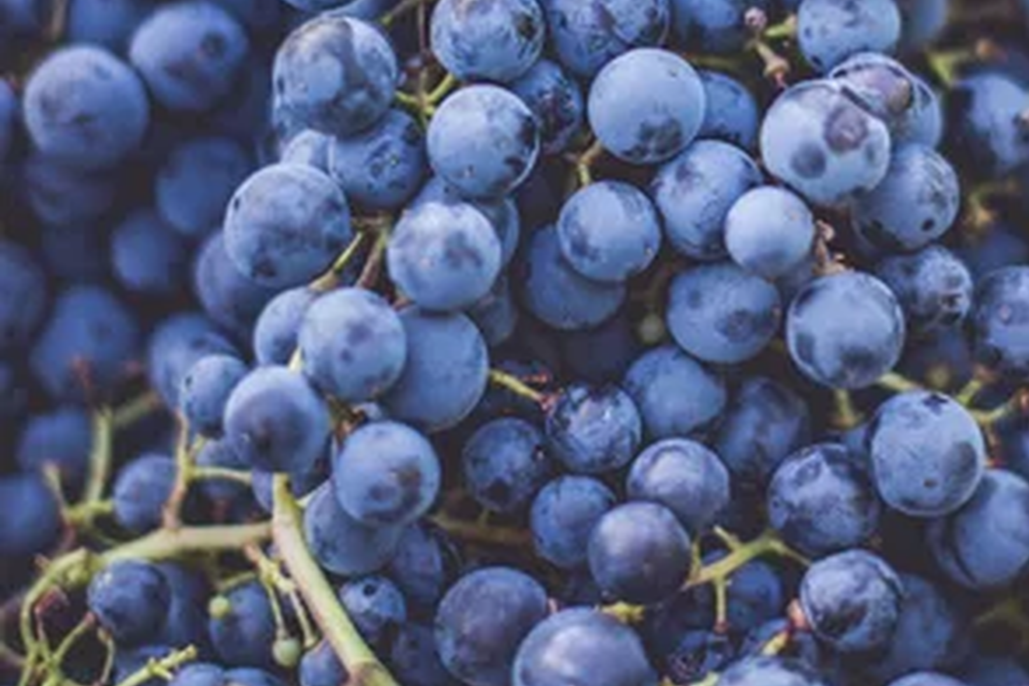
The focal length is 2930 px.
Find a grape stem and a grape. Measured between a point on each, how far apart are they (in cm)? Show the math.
Grape stem: at (379, 680), depth ≈ 31.6 cm
Grape: at (488, 624), depth ≈ 31.8 cm
Gap in the image plane ≈ 1.3 cm
Depth gap = 31.8 − 31.6 = 0.2 cm
Distance = √(gap in the image plane² + depth gap²) = √(1.3² + 0.2²) = 1.3 cm
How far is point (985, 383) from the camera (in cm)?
33.9
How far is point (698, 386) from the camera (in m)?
0.329
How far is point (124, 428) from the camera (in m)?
0.373
